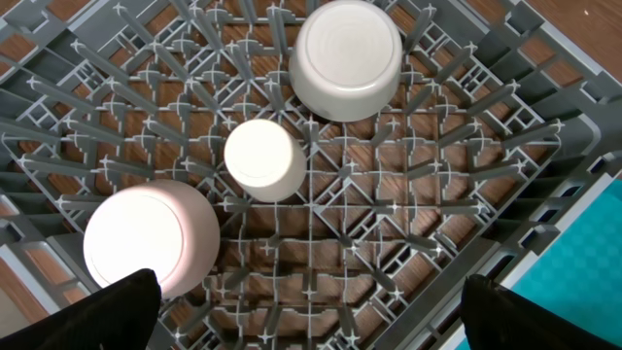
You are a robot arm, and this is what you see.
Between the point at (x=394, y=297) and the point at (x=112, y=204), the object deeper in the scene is the point at (x=394, y=297).
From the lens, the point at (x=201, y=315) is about 13.1 in away.
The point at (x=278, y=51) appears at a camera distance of 14.7 in.
